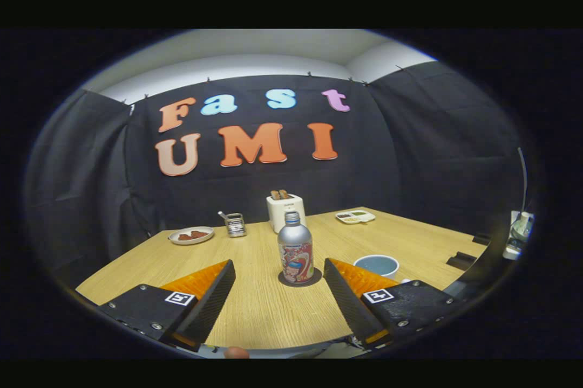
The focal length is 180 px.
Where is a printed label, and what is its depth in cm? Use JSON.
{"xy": [295, 249], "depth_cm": 30.7}
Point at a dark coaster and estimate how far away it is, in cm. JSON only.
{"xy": [316, 277], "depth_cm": 33.6}
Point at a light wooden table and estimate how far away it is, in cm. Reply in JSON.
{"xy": [258, 317], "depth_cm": 23.4}
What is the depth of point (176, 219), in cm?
94.2
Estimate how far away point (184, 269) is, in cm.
42.6
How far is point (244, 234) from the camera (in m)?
0.675
